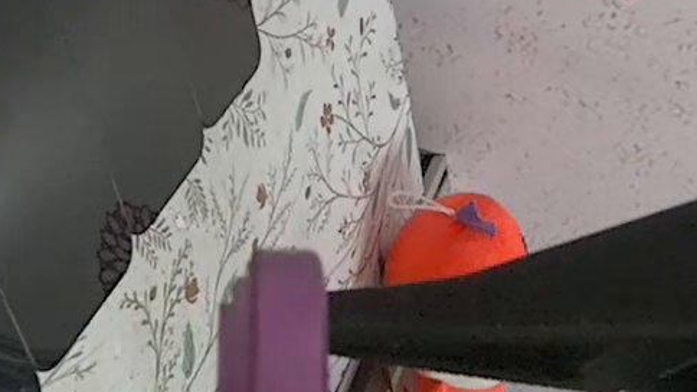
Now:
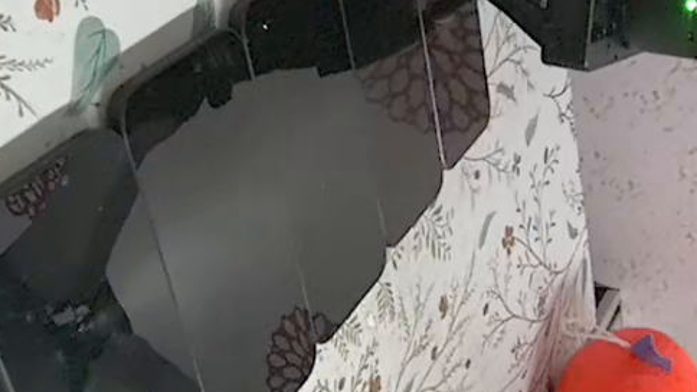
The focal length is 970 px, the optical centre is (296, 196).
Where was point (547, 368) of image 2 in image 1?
[377, 243]
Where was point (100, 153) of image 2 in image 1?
out of view
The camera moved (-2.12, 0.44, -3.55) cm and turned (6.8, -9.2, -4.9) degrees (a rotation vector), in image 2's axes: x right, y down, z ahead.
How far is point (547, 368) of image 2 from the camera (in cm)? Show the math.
Same point in image 1: (377, 243)
Lens distortion: small, but non-square pixels can throw off triangulation
Estimated depth ≈ 68.1 cm
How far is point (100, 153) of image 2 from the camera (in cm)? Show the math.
Same point in image 1: out of view, so can't triangulate
Estimated depth ≈ 30.6 cm
